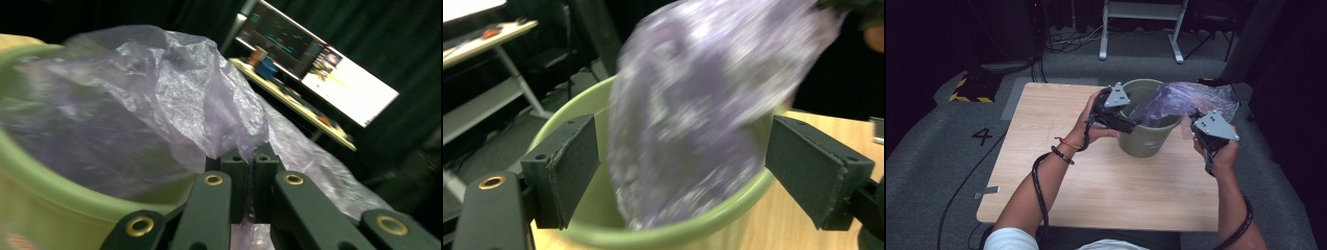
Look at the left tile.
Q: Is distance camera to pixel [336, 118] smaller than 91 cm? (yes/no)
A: No.
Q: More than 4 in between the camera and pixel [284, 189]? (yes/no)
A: No.
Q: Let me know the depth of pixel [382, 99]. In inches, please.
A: 65.4 in or so.
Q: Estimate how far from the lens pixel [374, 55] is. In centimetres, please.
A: 175.6 cm or so.
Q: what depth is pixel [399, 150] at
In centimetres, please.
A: I'd estimate 191.3 cm.
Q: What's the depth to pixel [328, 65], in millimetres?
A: It's about 1704 mm away.
